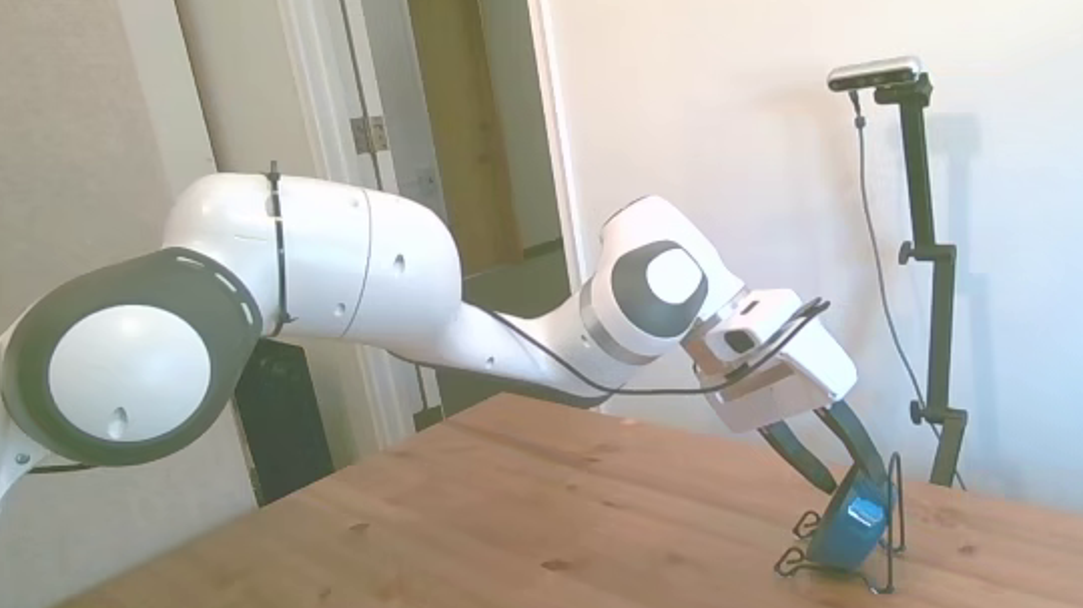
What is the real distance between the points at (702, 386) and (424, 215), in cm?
39.1
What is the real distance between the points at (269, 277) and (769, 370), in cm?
44.0
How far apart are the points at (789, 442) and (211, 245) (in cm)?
56.3
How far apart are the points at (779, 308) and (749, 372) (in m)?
0.089
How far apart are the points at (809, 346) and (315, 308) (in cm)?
40.3
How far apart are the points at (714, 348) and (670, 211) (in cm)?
13.7
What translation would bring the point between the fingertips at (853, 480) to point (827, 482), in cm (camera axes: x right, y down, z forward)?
-1.6, 1.0, 3.5
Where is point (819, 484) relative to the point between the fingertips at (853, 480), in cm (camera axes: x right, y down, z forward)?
-2.5, 1.1, 3.1
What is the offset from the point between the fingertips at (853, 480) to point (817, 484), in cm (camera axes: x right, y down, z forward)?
-2.7, 1.1, 3.2
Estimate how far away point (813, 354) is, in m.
0.680
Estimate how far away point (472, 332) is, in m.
0.669
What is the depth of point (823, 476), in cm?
80.4
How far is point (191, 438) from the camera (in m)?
0.412
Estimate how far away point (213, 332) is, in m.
0.416
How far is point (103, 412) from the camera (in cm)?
37.8
